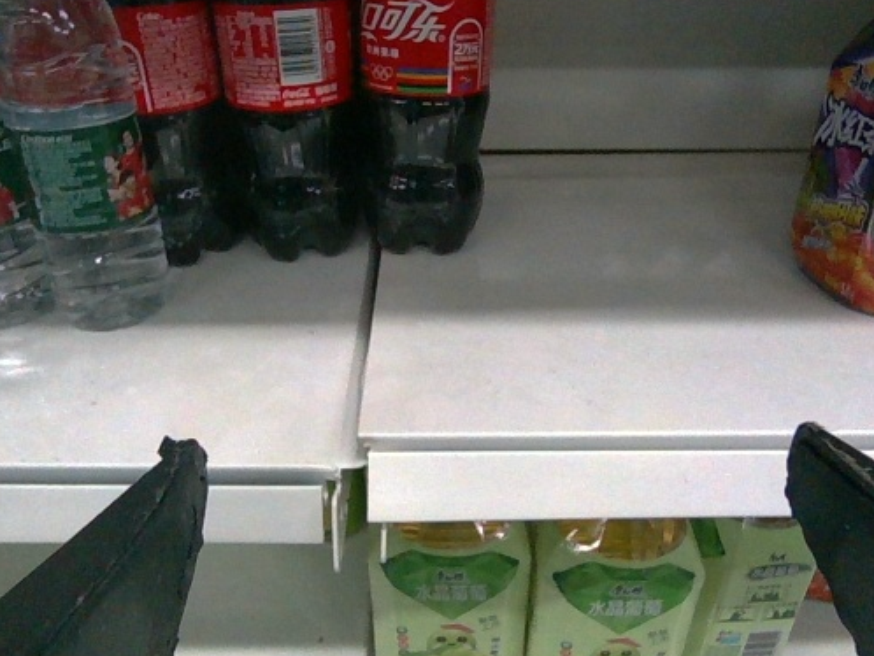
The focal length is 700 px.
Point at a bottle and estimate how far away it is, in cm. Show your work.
Pixel: (67, 99)
Edges: (2, 110), (130, 79)
Size in pixels = sqrt((130 - 2)^2 + (110 - 79)^2) = 132 px
Real size: about 5.9 cm
Depth = focal length * real size / size in pixels = 700 * 5.9 / 132 = 31.3 cm
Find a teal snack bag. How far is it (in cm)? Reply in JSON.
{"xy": [450, 588], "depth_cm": 36.0}
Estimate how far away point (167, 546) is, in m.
0.083
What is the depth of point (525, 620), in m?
0.385
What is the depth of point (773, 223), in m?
0.478
